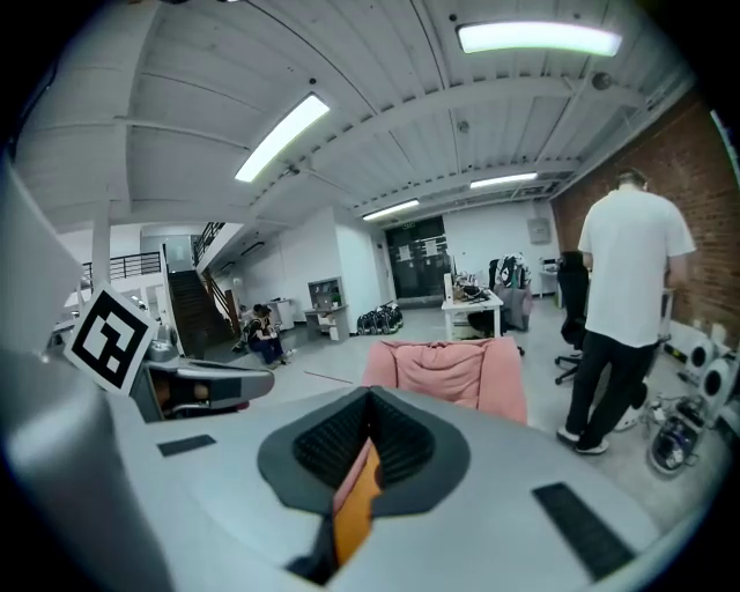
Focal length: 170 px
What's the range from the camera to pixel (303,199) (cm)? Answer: The depth is 283.4 cm.
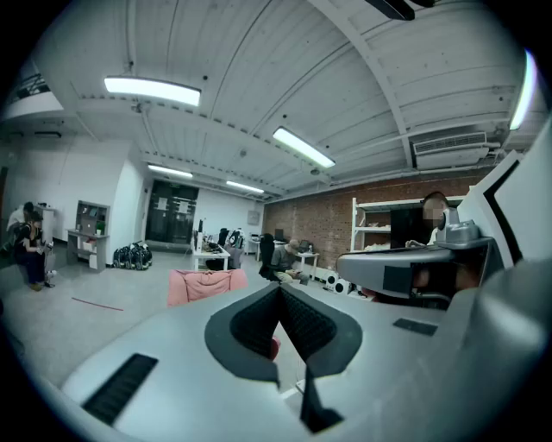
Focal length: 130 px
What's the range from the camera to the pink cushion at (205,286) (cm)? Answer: The depth is 86.9 cm.
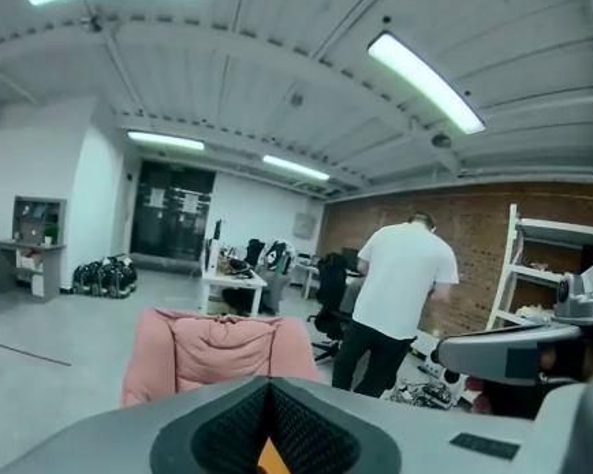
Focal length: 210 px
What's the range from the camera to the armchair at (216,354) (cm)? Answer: The depth is 57.5 cm.
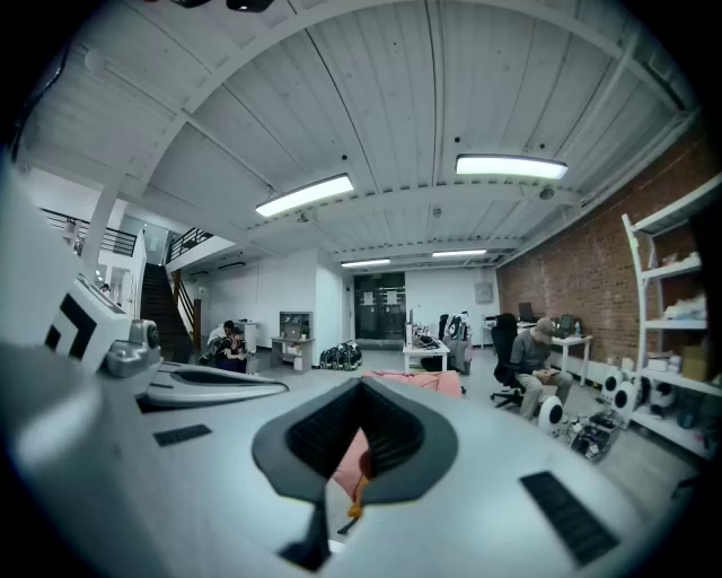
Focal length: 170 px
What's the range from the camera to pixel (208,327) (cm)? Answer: The depth is 458.3 cm.
